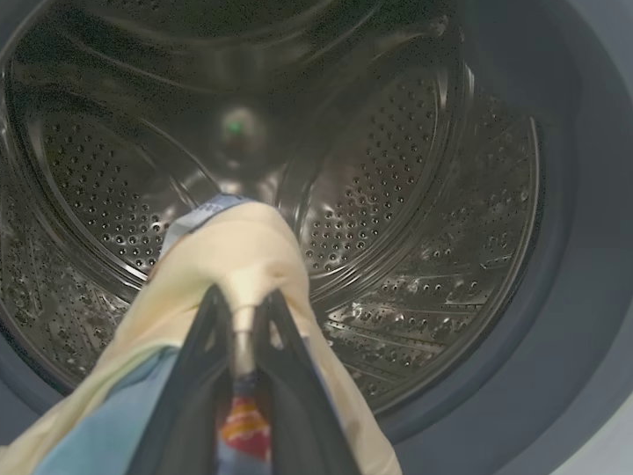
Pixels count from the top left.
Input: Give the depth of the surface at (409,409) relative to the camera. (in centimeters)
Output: Roughly 29.0 cm from the viewpoint.
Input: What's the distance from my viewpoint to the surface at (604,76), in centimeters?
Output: Estimated at 14.1 cm.
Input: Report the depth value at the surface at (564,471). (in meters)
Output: Looks like 0.223 m.
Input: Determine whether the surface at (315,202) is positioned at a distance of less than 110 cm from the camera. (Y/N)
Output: Y
